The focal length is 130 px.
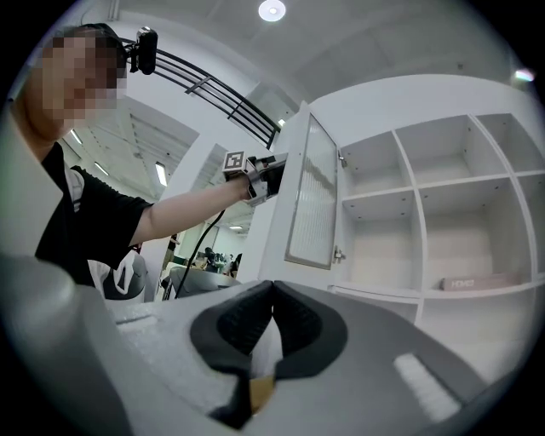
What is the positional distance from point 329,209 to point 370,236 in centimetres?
34.7

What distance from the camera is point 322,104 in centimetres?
145.1

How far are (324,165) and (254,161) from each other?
259mm

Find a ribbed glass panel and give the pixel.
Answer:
[311,192]

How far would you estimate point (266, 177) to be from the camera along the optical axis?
34.2cm

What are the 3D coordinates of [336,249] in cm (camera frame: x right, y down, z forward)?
(22.5, 11.6, 41.6)

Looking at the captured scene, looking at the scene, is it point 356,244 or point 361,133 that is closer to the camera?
point 356,244

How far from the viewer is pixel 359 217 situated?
0.569 meters

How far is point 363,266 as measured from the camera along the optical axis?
0.519 metres

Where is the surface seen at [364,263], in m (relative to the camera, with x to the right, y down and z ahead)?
(0.440, 0.223, 0.517)

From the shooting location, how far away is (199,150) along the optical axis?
1.228 metres

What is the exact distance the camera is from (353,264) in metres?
0.553

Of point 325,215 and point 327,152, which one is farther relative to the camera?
point 327,152

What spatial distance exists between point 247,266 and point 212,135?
1.572 metres

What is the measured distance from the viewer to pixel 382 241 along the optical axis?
491 mm

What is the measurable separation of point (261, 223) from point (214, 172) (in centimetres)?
162.3

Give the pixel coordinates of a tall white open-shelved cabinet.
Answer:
[426,197]

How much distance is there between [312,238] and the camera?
1.088 feet

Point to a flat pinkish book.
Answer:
[473, 282]

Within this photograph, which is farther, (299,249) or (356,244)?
(356,244)
